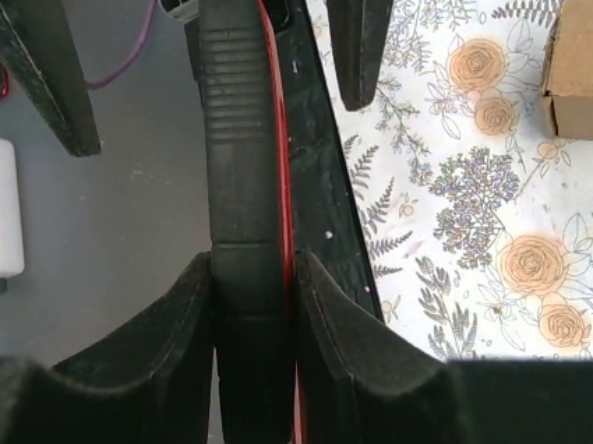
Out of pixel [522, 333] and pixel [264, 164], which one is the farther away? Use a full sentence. Of pixel [522, 333] and pixel [264, 164], the more remote from the camera is pixel [522, 333].
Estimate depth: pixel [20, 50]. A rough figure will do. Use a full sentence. In this image, the depth of pixel [20, 50] is roughly 4in.
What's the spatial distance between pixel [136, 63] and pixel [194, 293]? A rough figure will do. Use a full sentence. The straight-line distance between pixel [136, 63] and pixel [194, 293] is 20in.
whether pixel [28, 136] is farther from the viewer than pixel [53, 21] yes
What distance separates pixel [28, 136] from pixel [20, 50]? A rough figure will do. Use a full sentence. Pixel [20, 50] lies at a distance from pixel [28, 136] of about 23in.
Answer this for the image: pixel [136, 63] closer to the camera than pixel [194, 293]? no
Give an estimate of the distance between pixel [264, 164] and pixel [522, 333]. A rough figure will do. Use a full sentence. A string stretched from pixel [264, 164] to pixel [522, 333] would measure 12in.
